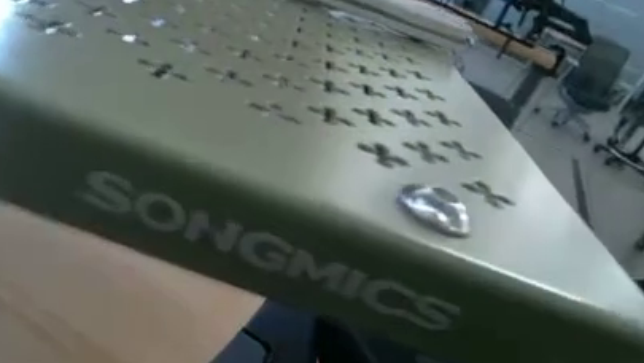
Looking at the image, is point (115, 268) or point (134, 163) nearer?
point (134, 163)

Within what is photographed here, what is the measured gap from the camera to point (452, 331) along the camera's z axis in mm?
59

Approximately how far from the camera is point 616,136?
4.13 m

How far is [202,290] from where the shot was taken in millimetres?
268

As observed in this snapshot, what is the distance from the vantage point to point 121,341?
217 millimetres

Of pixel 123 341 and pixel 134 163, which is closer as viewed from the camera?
pixel 134 163

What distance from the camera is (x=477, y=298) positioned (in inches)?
2.26

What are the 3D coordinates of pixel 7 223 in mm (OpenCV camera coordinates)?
(-160, 21, 246)

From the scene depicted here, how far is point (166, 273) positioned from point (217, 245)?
22.7 cm

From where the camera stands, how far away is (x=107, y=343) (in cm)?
21.3

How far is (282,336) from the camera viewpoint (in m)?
0.07

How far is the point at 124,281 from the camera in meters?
0.25

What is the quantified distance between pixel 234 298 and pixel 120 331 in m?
0.07

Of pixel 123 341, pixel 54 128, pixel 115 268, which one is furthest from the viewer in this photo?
pixel 115 268

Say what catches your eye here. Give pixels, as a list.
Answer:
- corner screw (434, 206)

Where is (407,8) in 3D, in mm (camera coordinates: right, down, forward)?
(24, -49, 150)

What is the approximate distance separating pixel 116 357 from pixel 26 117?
18.8 centimetres
